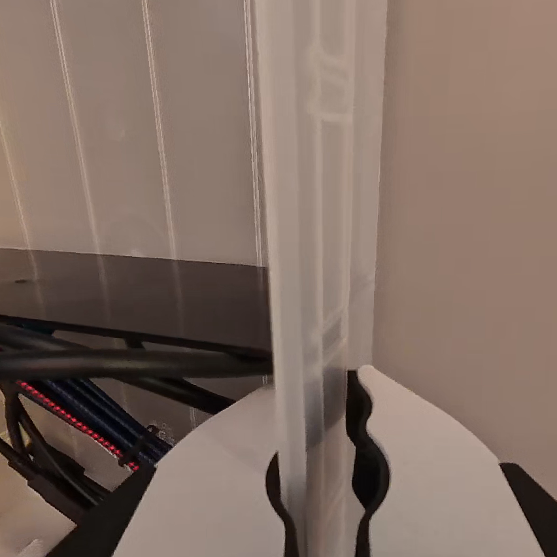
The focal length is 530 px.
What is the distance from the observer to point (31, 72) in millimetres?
215

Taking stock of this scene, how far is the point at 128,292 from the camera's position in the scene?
0.525 feet

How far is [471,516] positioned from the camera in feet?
0.246

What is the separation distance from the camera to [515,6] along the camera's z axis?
6.03 inches

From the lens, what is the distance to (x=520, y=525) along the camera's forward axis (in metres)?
0.072

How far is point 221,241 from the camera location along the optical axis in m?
0.201

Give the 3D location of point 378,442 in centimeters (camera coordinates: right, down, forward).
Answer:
(1.9, 3.2, 9.4)

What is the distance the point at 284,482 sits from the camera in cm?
9.2

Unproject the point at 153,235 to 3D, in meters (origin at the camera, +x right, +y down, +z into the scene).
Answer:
(-0.045, -0.011, 0.211)

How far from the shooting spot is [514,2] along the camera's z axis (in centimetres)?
15.3

